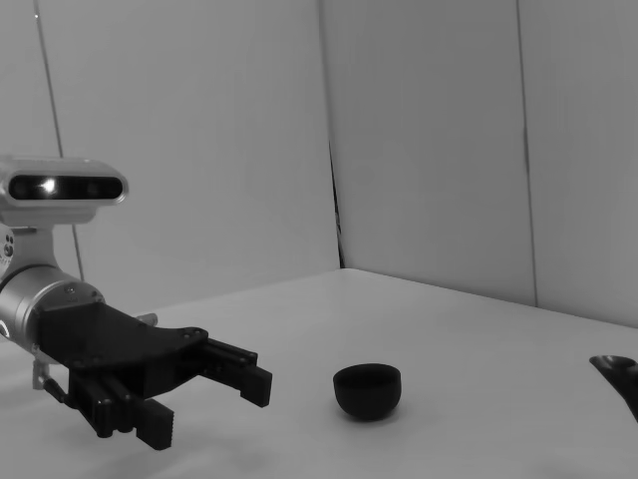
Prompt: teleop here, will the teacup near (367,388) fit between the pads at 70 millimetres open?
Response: Yes.

